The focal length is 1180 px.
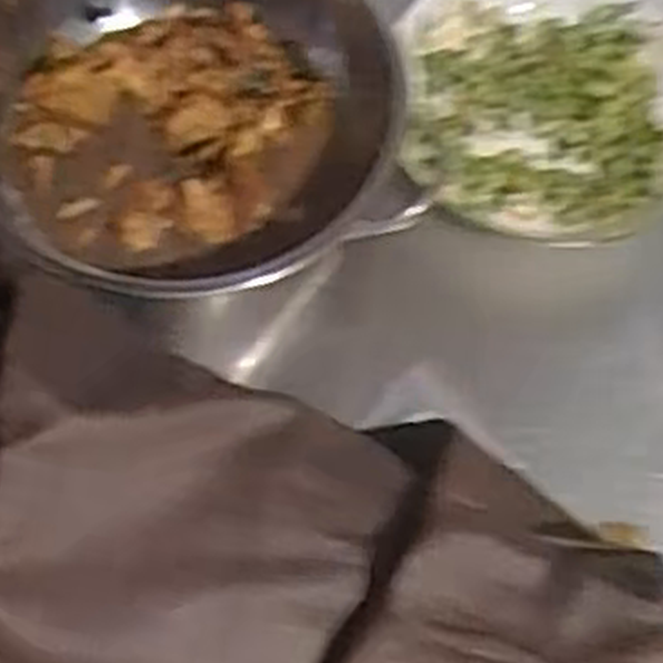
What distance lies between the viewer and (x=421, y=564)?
0.975 feet

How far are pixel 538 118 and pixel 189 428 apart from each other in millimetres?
501

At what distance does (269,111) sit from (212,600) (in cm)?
47.2

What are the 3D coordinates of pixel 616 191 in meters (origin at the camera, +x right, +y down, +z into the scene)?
(0.171, -0.085, 0.722)

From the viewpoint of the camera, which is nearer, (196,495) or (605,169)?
(196,495)

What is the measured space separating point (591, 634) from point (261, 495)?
0.087 m

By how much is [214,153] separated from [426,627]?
18.28 inches

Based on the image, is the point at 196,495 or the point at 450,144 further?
the point at 450,144

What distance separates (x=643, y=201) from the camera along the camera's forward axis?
720 mm

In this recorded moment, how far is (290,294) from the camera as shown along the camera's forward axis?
696mm

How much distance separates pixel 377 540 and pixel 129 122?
1.583 ft

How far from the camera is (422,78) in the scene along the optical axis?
0.762 m

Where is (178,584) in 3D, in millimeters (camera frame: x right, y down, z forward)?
(-39, 63, 298)

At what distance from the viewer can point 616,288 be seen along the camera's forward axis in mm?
715

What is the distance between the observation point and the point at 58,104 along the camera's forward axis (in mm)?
731

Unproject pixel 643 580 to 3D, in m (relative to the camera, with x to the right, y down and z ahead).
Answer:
(0.077, 0.061, 0.303)

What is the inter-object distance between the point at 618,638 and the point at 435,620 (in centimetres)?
4.3

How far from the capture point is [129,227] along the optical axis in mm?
686

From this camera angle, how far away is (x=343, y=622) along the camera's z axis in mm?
298

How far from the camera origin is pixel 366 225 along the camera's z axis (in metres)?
0.643
